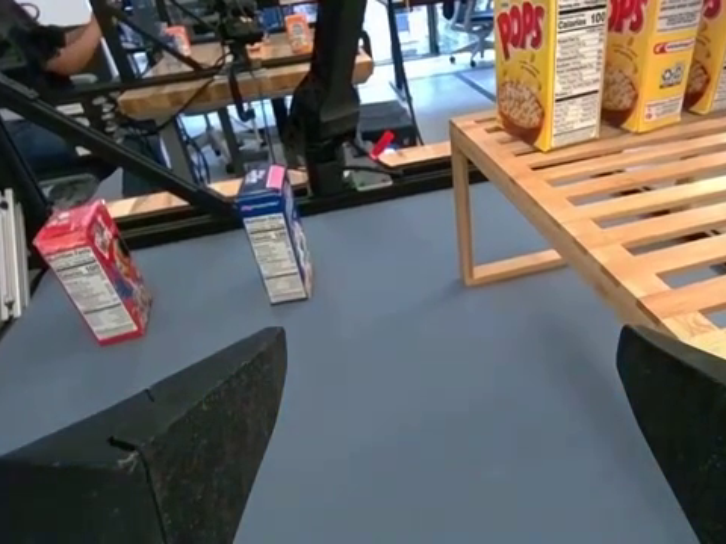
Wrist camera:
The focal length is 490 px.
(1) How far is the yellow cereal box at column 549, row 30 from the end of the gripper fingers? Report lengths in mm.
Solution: About 251 millimeters
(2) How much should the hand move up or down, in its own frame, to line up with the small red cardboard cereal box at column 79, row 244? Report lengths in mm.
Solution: Down by 73 millimeters
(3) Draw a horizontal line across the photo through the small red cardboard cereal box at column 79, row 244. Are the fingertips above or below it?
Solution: Below
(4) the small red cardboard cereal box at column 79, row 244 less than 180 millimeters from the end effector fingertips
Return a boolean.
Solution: False
